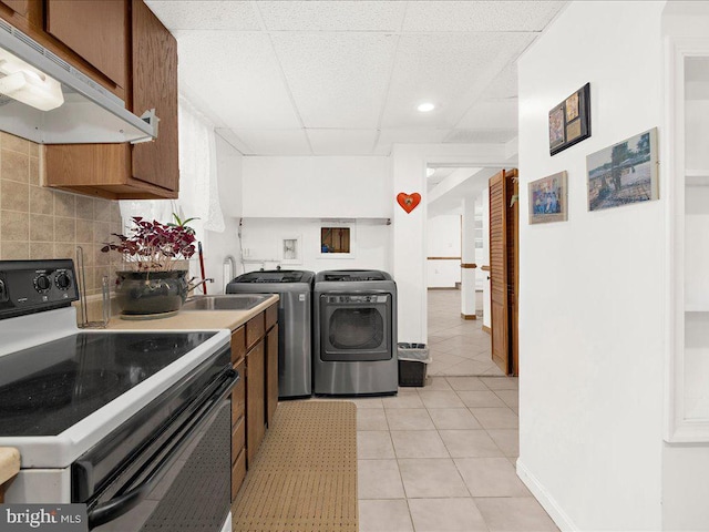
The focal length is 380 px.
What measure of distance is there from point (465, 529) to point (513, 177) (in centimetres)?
306

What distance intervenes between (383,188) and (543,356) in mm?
2717

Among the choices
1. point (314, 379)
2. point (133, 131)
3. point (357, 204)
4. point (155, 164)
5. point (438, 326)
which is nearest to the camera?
point (133, 131)

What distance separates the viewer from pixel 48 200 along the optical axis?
148 cm

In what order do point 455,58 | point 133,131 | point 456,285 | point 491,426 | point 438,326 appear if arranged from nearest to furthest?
point 133,131, point 455,58, point 491,426, point 438,326, point 456,285

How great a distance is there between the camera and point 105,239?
1843 millimetres

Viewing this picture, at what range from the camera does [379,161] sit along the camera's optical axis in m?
4.18

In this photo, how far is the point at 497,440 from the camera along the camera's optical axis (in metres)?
2.45

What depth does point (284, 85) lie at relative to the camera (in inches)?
97.7

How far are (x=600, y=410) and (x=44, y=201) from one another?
2.24 metres

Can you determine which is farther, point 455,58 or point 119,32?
point 455,58

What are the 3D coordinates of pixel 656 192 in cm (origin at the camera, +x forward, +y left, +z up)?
(114, -90, 22)

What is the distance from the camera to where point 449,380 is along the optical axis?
11.8 feet

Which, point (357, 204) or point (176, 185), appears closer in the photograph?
point (176, 185)

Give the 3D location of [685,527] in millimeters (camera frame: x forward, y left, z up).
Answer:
(1152, -996, -786)

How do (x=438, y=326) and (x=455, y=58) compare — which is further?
(x=438, y=326)

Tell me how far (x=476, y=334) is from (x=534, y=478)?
387cm

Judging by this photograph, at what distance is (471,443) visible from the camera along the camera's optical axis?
2410mm

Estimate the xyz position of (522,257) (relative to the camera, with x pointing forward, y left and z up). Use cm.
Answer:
(206, -91, 4)

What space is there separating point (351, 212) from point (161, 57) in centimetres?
253

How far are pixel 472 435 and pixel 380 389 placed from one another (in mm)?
886

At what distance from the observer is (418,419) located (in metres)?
2.77

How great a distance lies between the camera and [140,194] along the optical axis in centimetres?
184
